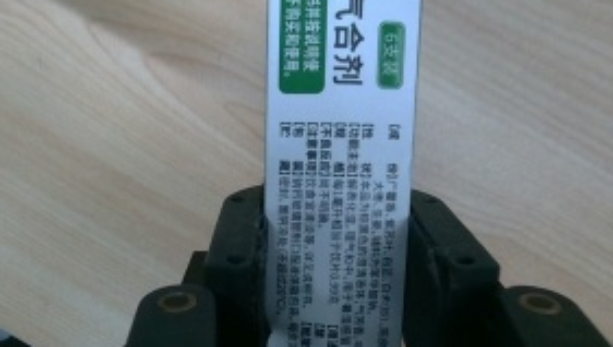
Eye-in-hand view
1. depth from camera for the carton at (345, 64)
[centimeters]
9.1 cm
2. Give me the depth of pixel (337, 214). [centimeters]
9.2 cm
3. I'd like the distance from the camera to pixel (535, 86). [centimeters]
20.1 cm
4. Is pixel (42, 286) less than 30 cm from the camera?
Yes
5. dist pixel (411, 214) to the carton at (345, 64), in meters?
0.032 m
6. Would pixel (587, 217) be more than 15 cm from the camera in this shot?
Yes
